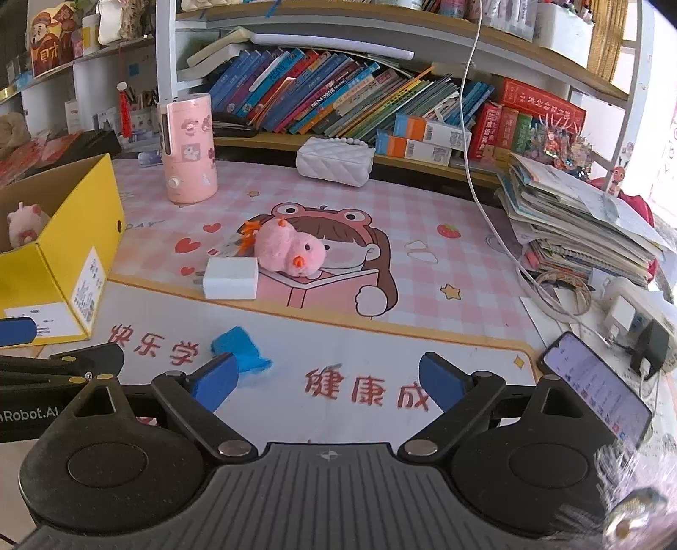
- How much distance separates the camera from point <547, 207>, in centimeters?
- 34.3 centimeters.
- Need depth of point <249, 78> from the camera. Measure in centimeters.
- 55.2 centimeters.
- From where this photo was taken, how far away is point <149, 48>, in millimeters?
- 678 millimeters.
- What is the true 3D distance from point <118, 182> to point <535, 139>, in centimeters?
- 82.9 centimeters.
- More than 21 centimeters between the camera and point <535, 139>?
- Yes.
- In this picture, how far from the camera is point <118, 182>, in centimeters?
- 51.2 centimeters.
